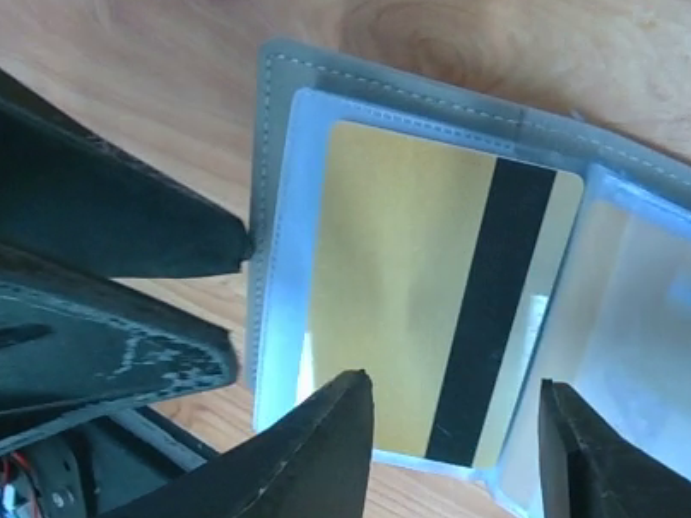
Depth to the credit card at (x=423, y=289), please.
The depth is 16.6 cm.

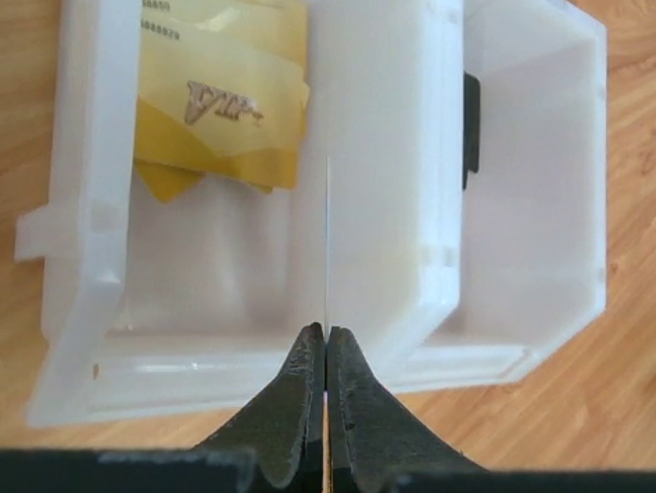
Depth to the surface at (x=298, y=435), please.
The depth is 8.2 cm.

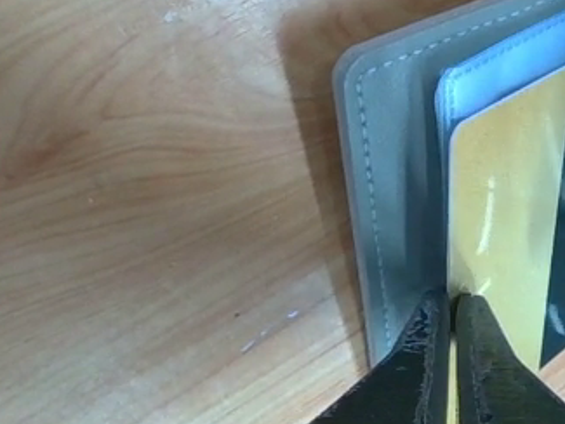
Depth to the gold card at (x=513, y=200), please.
The depth is 14.6 cm.

